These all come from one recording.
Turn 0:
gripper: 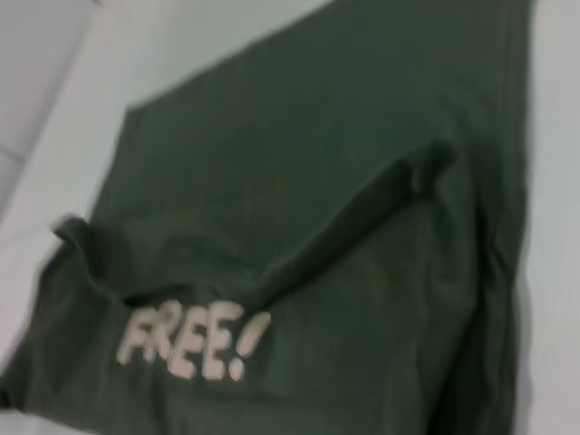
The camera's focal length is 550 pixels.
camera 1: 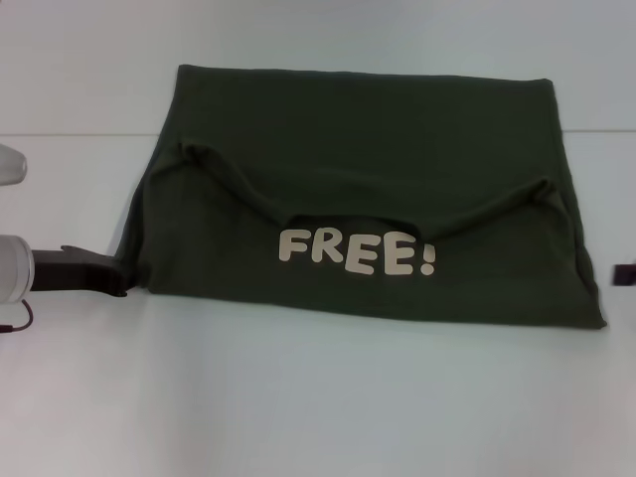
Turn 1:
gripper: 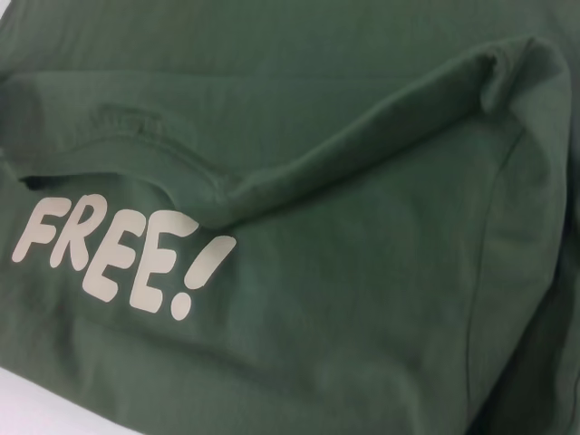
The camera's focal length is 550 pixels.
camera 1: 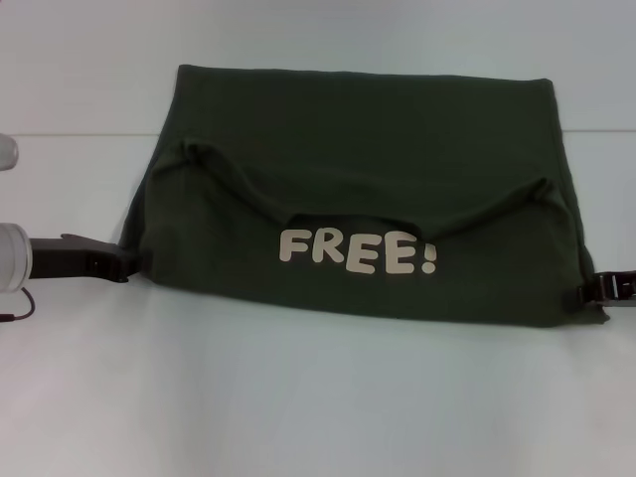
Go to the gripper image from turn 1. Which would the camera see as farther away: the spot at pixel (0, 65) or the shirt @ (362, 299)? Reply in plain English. Of the spot at pixel (0, 65) and the shirt @ (362, 299), the more remote from the camera is the spot at pixel (0, 65).
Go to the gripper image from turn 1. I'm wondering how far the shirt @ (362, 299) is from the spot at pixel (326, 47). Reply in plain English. Going straight from the spot at pixel (326, 47) to the shirt @ (362, 299) covers 156 mm.
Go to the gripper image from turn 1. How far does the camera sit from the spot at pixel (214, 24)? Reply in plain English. The distance between the lens and the spot at pixel (214, 24) is 376 mm.
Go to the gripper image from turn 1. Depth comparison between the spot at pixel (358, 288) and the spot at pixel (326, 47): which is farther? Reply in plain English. Checking the spot at pixel (358, 288) against the spot at pixel (326, 47), the farther from the camera turns out to be the spot at pixel (326, 47).
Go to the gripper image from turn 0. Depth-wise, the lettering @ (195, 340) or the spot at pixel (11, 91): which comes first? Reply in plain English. Depth-wise, of the lettering @ (195, 340) and the spot at pixel (11, 91), the nearer is the lettering @ (195, 340).
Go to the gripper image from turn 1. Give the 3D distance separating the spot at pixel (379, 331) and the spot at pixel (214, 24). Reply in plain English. A straight line from the spot at pixel (379, 331) to the spot at pixel (214, 24) would be 251 mm long.
